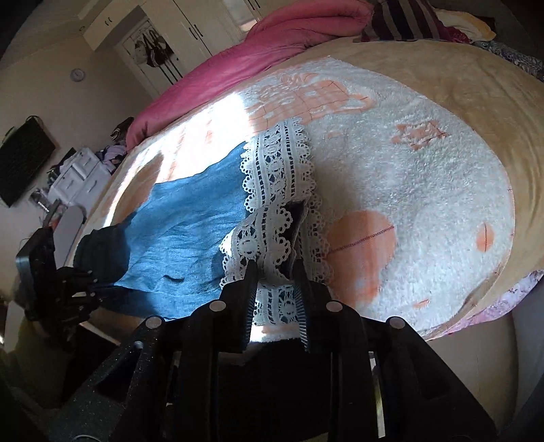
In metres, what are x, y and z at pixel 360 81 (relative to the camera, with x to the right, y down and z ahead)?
(0.158, -0.245, 0.294)

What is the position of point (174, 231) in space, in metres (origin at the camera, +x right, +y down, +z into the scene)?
(-0.118, 0.016, 0.232)

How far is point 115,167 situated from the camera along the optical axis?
1.511 metres

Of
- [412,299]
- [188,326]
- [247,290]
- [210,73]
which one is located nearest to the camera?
[188,326]

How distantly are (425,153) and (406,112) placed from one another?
0.086 m

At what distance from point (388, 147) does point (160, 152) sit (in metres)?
0.620

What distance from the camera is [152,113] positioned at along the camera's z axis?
85.7 cm

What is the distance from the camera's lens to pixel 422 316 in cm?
10.6

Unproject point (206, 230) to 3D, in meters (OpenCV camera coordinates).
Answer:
(-0.068, 0.012, 0.209)

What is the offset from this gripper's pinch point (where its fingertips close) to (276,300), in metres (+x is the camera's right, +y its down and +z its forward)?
(0.002, 0.022, 0.012)

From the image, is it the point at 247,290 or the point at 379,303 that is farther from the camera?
the point at 379,303

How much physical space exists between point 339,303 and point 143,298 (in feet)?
0.745

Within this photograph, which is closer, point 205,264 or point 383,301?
point 383,301

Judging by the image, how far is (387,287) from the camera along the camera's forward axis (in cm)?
12.5

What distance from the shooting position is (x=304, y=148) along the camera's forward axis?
0.187 m

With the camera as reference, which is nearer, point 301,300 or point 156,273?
point 301,300

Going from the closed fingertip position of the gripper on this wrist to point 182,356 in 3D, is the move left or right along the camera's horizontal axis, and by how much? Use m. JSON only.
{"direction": "left", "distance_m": 0.029}

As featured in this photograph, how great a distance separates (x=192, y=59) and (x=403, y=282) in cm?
301.0

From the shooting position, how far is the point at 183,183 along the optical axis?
0.975ft

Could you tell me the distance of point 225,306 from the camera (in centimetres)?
7.8

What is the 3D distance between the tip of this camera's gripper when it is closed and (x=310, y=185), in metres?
0.078

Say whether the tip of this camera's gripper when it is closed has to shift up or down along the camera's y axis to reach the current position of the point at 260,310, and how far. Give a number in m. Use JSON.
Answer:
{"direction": "down", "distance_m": 0.032}

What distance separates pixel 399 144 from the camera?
0.170 meters

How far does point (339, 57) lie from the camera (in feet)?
1.577

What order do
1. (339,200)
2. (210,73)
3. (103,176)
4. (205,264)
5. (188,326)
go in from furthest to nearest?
(103,176) → (210,73) → (205,264) → (339,200) → (188,326)

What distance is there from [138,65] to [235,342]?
393.6 cm

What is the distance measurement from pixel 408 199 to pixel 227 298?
0.470ft
